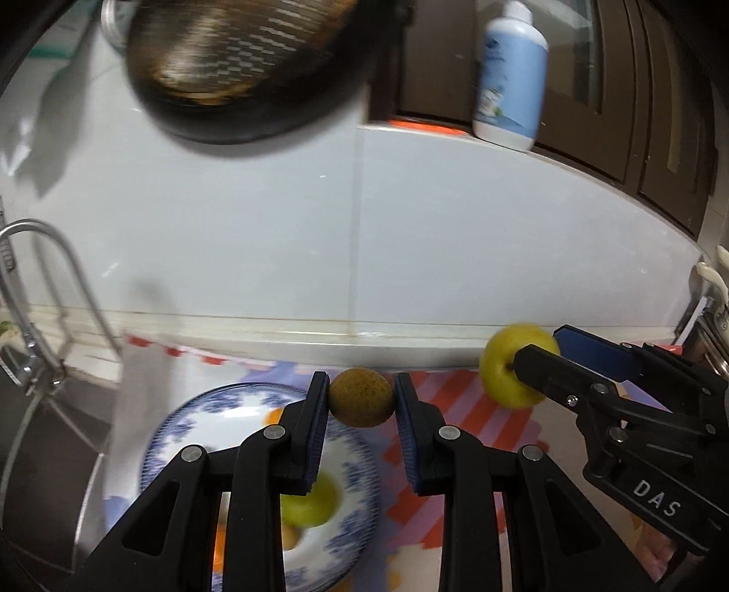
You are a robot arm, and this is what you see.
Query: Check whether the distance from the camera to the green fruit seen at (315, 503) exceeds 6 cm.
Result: yes
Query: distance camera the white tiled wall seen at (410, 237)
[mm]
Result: 229 mm from the camera.
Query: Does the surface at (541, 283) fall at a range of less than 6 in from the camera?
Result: no
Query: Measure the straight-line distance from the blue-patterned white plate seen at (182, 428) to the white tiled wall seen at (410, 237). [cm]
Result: Roughly 28.0 cm.
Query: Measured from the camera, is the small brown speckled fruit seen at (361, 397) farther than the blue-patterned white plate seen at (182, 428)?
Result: no
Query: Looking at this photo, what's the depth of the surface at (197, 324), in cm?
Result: Close to 28.1 cm.
